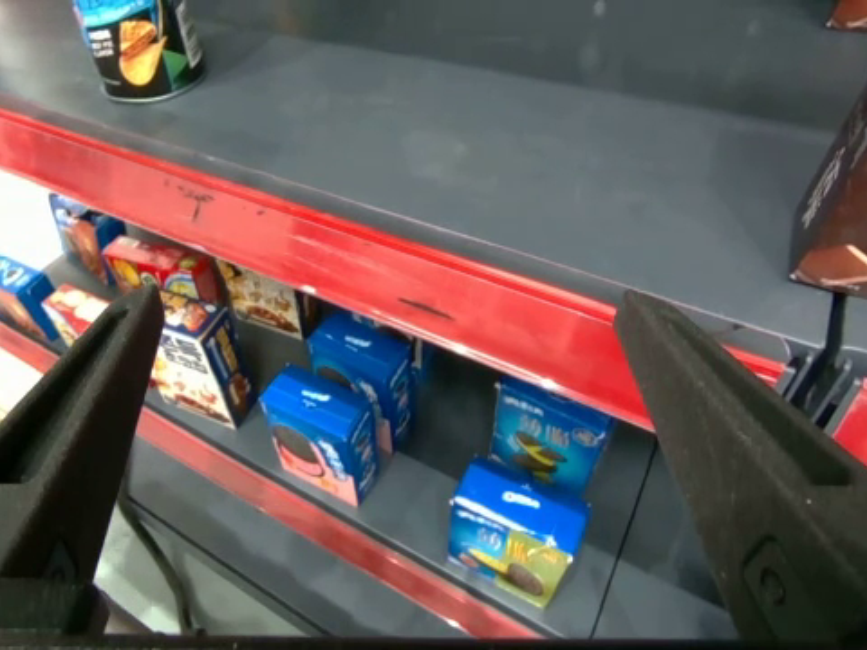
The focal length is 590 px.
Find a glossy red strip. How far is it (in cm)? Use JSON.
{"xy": [279, 502], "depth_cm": 62.8}
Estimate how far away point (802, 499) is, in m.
0.074
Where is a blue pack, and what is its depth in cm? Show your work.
Pixel: (517, 520)
Endpoints: (452, 499), (572, 558)
Size in pixels = √((572 - 452)² + (558 - 499)²) = 134 px
Physical size ≈ 9.5 cm
Depth = focal length · physical size / size in pixels = 590 · 9.5 / 134 = 41.8 cm
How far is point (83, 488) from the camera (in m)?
0.085
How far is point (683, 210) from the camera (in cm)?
24.8
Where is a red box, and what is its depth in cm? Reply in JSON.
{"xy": [179, 268], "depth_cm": 70.0}
